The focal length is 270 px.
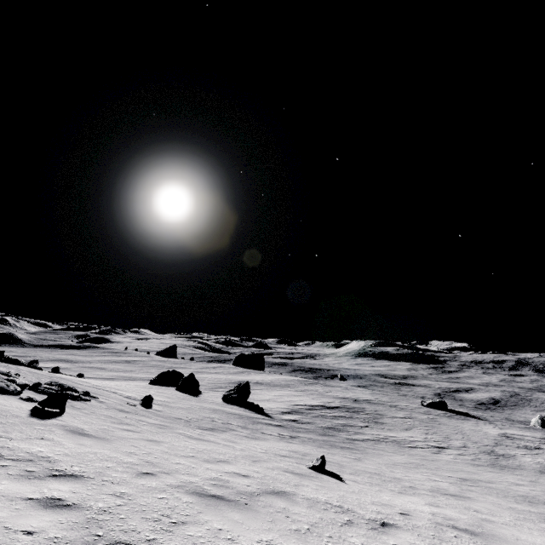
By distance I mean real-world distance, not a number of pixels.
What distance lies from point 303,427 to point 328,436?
2366 millimetres

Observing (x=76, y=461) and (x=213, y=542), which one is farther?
(x=76, y=461)

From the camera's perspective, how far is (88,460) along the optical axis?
5117 mm

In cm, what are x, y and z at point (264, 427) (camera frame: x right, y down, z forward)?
(-51, 969, 1708)

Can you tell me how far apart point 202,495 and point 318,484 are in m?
4.05

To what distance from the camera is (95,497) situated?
3.75 metres

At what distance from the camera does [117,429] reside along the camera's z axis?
823 centimetres

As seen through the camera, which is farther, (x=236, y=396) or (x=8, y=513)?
(x=236, y=396)

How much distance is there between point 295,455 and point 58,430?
8.63m

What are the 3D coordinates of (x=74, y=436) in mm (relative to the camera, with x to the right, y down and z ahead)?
(-4672, 3868, 6430)

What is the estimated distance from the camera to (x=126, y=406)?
13.2 metres

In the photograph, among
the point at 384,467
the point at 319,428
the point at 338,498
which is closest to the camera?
the point at 338,498

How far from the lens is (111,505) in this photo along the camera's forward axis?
3.64m

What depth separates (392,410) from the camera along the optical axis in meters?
32.1

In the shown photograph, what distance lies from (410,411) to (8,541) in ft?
124

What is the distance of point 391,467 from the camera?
493 inches

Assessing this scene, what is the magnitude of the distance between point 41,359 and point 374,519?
97913mm

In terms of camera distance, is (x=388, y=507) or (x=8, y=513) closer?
(x=8, y=513)

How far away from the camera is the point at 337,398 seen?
1455 inches

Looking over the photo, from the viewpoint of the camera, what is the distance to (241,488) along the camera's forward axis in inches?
223

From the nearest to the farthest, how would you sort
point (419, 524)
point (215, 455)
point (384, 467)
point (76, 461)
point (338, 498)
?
point (76, 461), point (419, 524), point (338, 498), point (215, 455), point (384, 467)

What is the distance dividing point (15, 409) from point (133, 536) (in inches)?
261

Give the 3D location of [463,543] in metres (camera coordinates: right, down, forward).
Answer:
(3.71, 5.26, 5.28)
